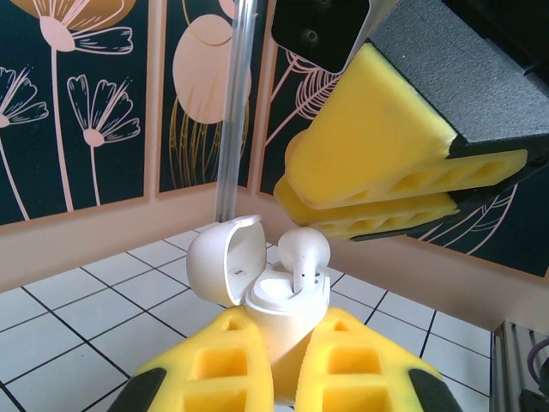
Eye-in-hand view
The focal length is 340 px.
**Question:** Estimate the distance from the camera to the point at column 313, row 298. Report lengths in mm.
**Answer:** 82

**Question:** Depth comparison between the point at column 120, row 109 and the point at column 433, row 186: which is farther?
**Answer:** point at column 120, row 109

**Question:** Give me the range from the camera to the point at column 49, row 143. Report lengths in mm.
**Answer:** 562

